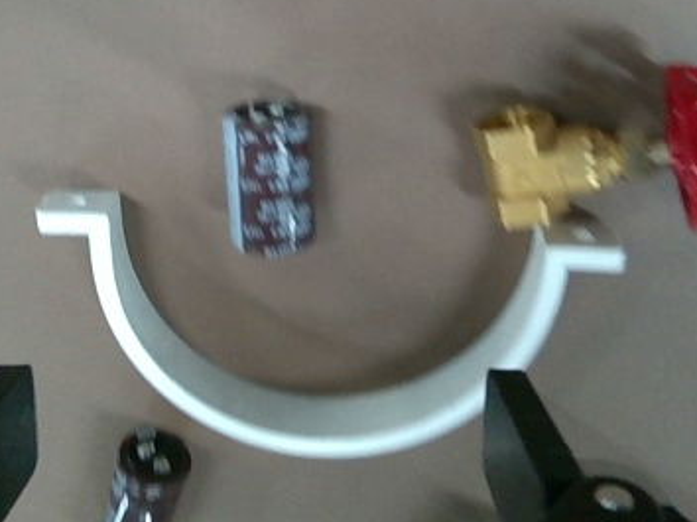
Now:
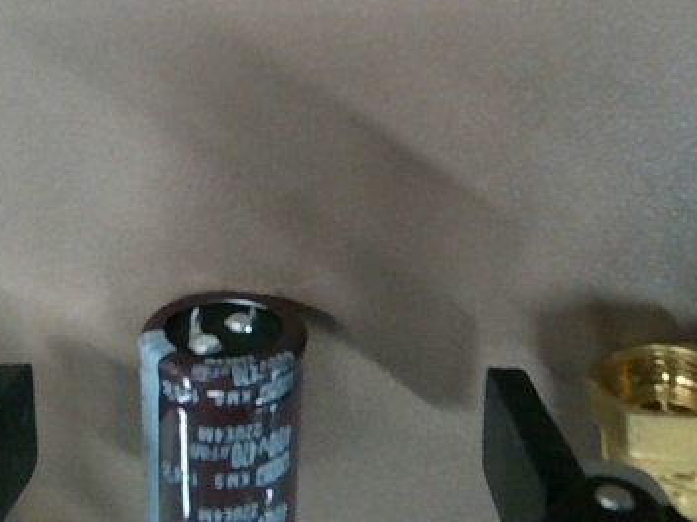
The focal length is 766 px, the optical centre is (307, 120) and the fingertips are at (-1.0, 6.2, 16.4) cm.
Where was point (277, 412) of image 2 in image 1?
[301, 151]
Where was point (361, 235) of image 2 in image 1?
[344, 62]
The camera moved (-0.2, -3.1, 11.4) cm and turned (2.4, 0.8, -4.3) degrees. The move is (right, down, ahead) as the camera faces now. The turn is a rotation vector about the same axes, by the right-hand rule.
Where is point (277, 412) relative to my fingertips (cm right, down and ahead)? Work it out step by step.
Match in image 1: (301, 151)
Lens distortion: small
Without the rotation = (301, 151) rotated by (-2.4, -0.8, 4.3) degrees = (287, 182)
Parallax in y = 182 − 412 = -230 px
Pixels from centre = 182 − 120 = 62 px
Depth = (focal length × move down − pixels from centre × move ahead) ÷ parallax = (766 × (-3.1) − 62 × 11.4) ÷ (-230) = (-2374.6 − 706.8) ÷ (-230) = -3081.4 ÷ (-230) = 13.4 cm
Right of the camera = (x − centre x) × depth ÷ focal length = (277 − 307) × 13.4 ÷ 766 = -0.5 cm
Down from the camera = (y − centre y) × depth ÷ focal length = (412 − 120) × 13.4 ÷ 766 = 5.1 cm
Offset = (right, down, depth) − fingertips = (-0.5, 5.1, 13.4) − (-1.0, 6.2, 16.4) = (0.5, -1.1, -3.0) cm
Is that point where the fingertips would close? maybe
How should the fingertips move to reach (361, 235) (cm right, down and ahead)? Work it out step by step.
Match in image 1: (344, 62)
Lens distortion: small
Without the rotation = (344, 62) rotated by (-2.4, -0.8, 4.3) degrees = (336, 97)
Parallax in y = 97 − 235 = -138 px
Pixels from centre = 97 − 120 = -23 px
Depth = (focal length × move down − pixels from centre × move ahead) ÷ parallax = (766 × (-3.1) − (-23) × 11.4) ÷ (-138) = (-2374.6 − (-262.2)) ÷ (-138) = -2112.4 ÷ (-138) = 15.3 cm
Right of the camera = (x − centre x) × depth ÷ focal length = (361 − 307) × 15.3 ÷ 766 = 1.1 cm
Down from the camera = (y − centre y) × depth ÷ focal length = (235 − 120) × 15.3 ÷ 766 = 2.3 cm
Offset = (right, down, depth) − fingertips = (1.1, 2.3, 15.3) − (-1.0, 6.2, 16.4) = (2.1, -3.9, -1.1) cm
Is that point where the fingertips would close? no
